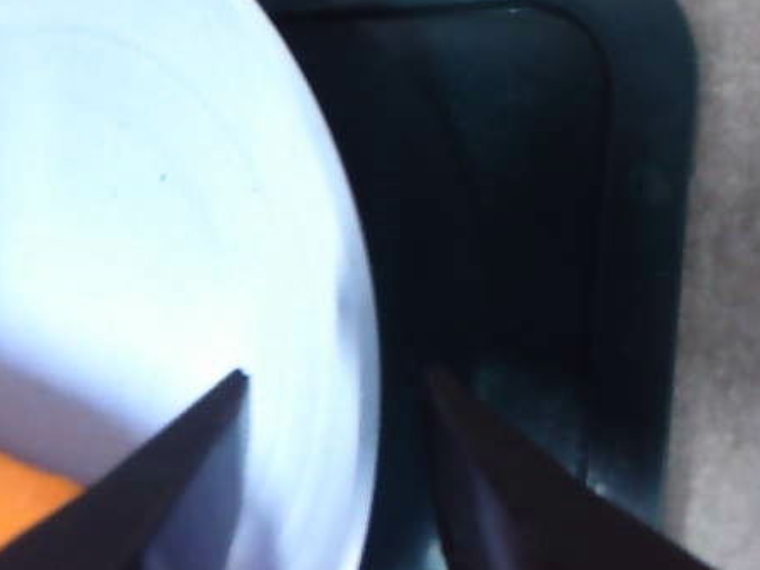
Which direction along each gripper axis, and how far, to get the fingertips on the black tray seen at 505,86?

right 29 mm; up 44 mm; forward 27 mm

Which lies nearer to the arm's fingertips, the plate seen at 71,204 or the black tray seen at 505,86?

the black tray

